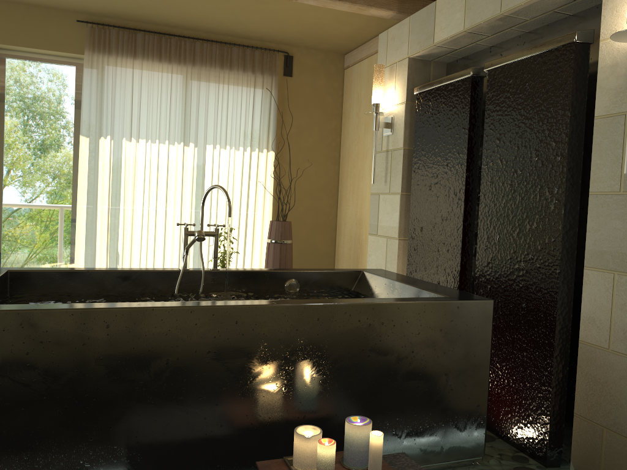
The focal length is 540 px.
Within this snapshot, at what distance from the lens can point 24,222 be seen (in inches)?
186

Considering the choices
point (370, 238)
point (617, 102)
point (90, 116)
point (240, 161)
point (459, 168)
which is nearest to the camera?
point (617, 102)

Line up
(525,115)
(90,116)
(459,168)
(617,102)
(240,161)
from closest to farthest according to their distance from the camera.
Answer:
1. (617,102)
2. (525,115)
3. (459,168)
4. (90,116)
5. (240,161)

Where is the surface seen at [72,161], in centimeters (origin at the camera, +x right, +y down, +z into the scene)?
(-214, -58, 483)

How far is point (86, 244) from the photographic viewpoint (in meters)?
4.72

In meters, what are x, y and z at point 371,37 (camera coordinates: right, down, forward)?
(0.52, -1.71, 4.89)

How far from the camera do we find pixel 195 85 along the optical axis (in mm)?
4963

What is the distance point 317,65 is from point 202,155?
147cm

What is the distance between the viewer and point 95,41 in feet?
15.3

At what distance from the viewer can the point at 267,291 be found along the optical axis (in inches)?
118

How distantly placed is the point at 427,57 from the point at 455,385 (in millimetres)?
2251

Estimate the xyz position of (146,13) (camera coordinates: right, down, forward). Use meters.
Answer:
(-1.40, -1.79, 4.55)

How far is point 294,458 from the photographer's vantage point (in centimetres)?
184

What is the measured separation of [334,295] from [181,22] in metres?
3.04

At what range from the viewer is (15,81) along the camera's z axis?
4635mm

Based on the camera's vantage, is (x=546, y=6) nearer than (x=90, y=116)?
Yes

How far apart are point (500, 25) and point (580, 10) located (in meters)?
0.41

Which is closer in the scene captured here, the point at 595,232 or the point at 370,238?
the point at 595,232

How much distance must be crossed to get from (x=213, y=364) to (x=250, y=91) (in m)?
3.64

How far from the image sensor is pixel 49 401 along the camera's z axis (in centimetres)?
178

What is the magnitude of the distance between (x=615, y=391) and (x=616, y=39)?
133 centimetres

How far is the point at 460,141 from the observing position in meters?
3.12

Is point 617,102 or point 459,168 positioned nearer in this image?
point 617,102
